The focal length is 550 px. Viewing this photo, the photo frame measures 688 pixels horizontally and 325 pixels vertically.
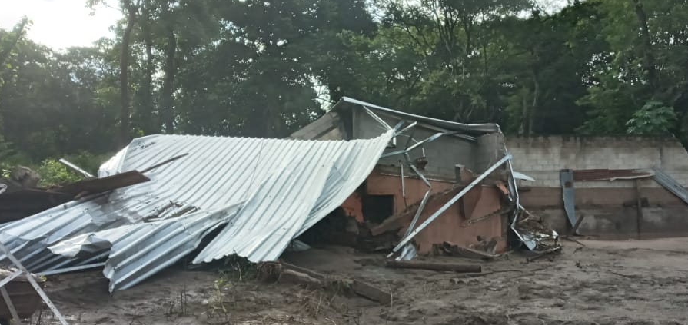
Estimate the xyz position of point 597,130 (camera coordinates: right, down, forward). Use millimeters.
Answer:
(11425, -1454, 24523)

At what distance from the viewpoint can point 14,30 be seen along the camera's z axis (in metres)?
19.6

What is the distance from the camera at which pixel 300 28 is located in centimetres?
2598

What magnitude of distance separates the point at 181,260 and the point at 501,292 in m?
4.02

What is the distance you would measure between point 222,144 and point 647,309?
8.01 metres

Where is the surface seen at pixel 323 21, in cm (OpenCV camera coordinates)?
(-98, -669, 2638)

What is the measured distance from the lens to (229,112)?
2579 centimetres

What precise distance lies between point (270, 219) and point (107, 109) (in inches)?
1011

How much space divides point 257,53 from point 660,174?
691 inches

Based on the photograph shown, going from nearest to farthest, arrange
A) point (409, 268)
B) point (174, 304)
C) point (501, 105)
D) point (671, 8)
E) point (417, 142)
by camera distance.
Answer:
1. point (174, 304)
2. point (409, 268)
3. point (417, 142)
4. point (671, 8)
5. point (501, 105)

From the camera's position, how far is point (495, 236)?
1109 centimetres

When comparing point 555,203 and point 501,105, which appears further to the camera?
point 501,105

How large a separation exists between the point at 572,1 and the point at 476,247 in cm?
2033

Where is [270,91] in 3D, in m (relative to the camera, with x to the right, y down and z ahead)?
(-3.28, -3.15, 24.72)

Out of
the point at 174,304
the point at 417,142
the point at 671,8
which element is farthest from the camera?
the point at 671,8

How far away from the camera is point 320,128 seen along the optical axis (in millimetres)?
13846

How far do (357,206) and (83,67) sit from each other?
2926cm

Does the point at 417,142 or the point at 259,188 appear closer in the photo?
the point at 259,188

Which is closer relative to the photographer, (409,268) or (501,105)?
(409,268)

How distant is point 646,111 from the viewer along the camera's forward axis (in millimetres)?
21007

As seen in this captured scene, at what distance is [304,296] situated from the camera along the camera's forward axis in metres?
5.81

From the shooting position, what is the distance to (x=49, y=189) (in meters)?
8.40

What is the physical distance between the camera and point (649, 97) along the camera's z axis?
2263cm
